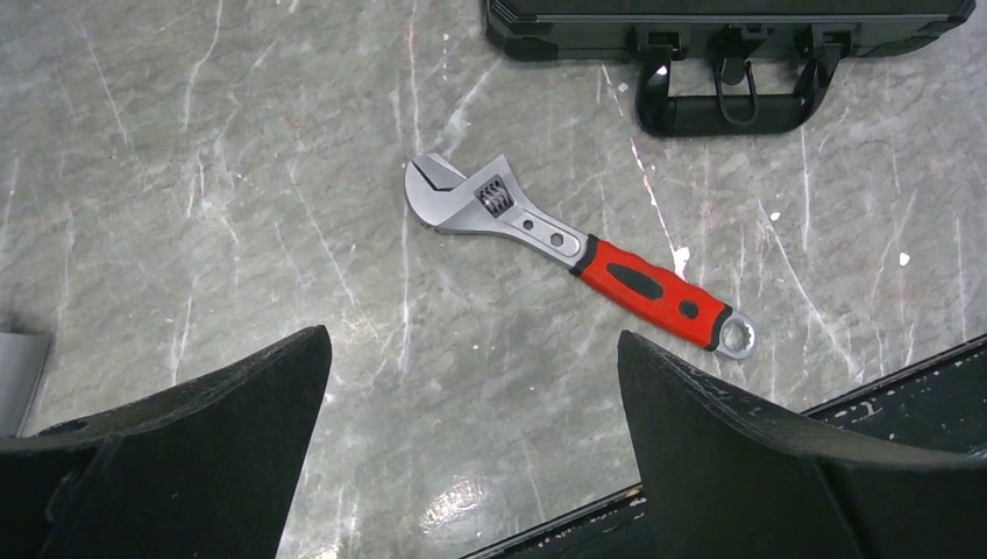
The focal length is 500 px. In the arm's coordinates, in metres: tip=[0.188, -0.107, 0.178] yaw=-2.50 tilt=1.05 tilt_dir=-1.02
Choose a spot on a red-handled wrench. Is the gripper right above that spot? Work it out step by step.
Red-handled wrench: pixel (481, 204)
Spot straight below the gripper: (441, 351)
Gap right in the picture ≈ 0.022 m
Gap up in the picture ≈ 0.092 m
Picture right, in the arm's axes = (cos(yaw), sin(yaw)) = (cos(-2.50), sin(-2.50)) = (-0.801, -0.598)
Picture up, in the arm's axes = (-sin(yaw), cos(yaw)) = (0.598, -0.801)
Move = gap right × picture right + gap up × picture up = 0.022 × (-0.801, -0.598) + 0.092 × (0.598, -0.801) = (0.037, -0.087) m
Goal = tip + move = (0.188, -0.107) + (0.037, -0.087) = (0.225, -0.194) m
Distance to move = √(0.037² + (-0.087)²) = 0.095 m
Lined up (within 0.02 m)? 0.095 ≥ 0.02, so no
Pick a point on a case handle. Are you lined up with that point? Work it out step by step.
Case handle: pixel (697, 115)
Spot straight below the gripper: (441, 351)
Gap right in the picture ≈ 0.166 m
Gap up in the picture ≈ 0.157 m
Picture right, in the arm's axes = (cos(yaw), sin(yaw)) = (cos(-2.50), sin(-2.50)) = (-0.801, -0.598)
Picture up, in the arm's axes = (-sin(yaw), cos(yaw)) = (0.598, -0.801)
Move = gap right × picture right + gap up × picture up = 0.166 × (-0.801, -0.598) + 0.157 × (0.598, -0.801) = (-0.039, -0.225) m
Goal = tip + move = (0.188, -0.107) + (-0.039, -0.225) = (0.149, -0.332) m
Distance to move = √((-0.039)² + (-0.225)²) = 0.228 m
Lined up (within 0.02 m)? 0.228 ≥ 0.02, so no
